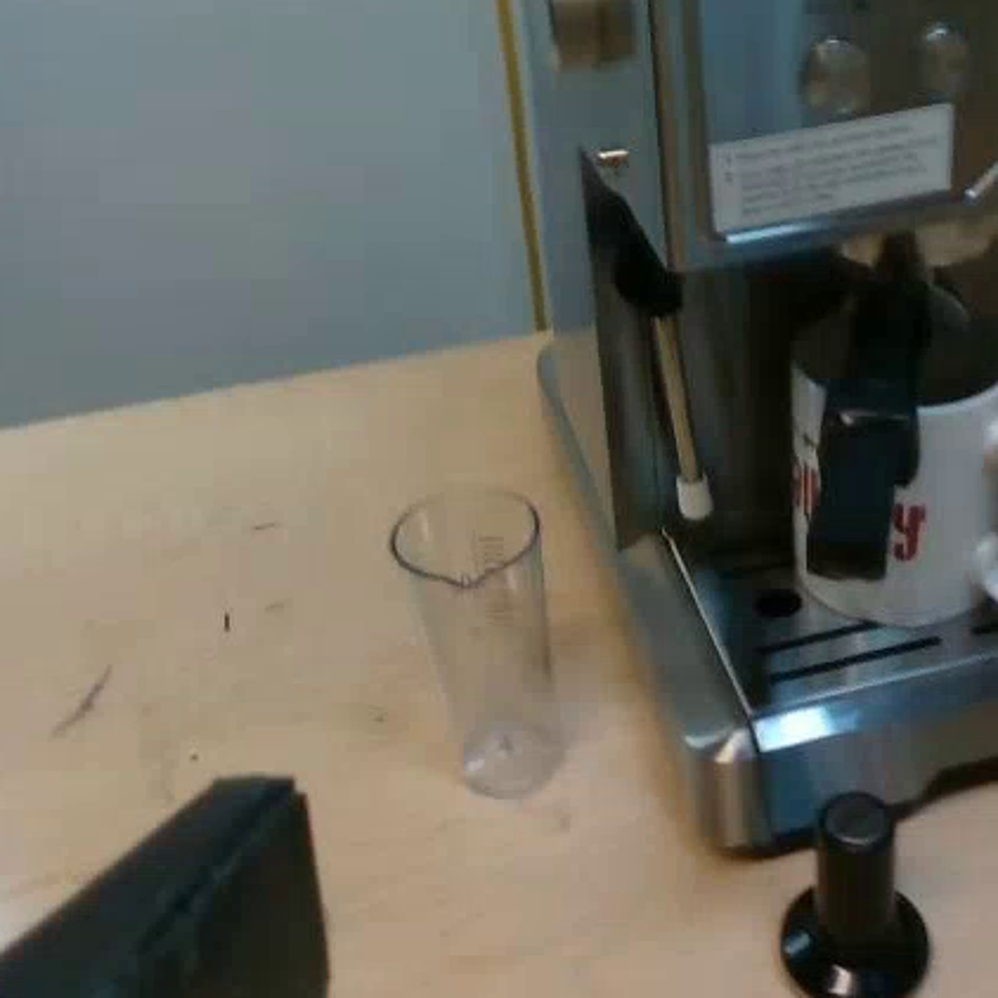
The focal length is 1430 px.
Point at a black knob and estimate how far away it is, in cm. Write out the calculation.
Pixel: (852, 897)
Edges: (793, 902), (911, 902)
Size in pixels = 911 - 793 = 118 px
Physical size ≈ 3.9 cm
Depth = focal length × physical size / size in pixels = 1430 × 3.9 / 118 = 47.3 cm
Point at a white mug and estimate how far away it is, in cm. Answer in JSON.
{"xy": [970, 471], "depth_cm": 48.3}
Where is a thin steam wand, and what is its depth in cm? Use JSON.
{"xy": [677, 400], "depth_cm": 51.9}
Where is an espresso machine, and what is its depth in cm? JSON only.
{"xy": [857, 81], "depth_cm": 37.4}
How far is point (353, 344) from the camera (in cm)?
123.0
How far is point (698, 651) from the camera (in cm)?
52.0
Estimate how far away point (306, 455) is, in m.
0.725
